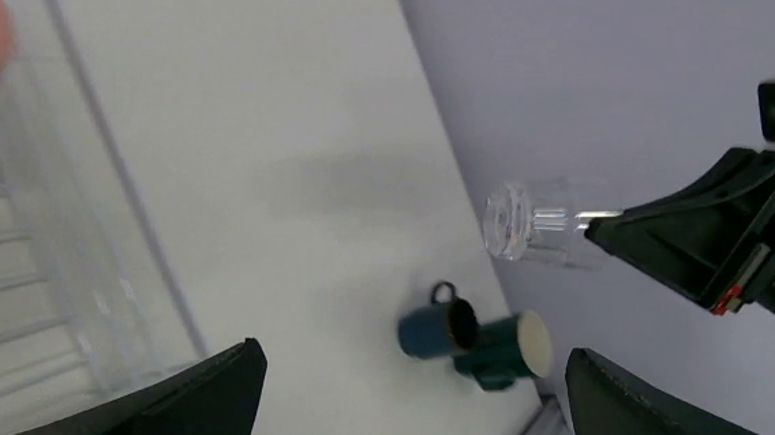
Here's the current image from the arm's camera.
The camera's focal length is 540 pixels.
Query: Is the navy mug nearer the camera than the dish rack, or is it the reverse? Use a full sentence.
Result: Out of the navy mug and the dish rack, closest to the camera is the dish rack.
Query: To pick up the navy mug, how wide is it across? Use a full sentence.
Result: Width-wise, the navy mug comes in at 9.1 centimetres.
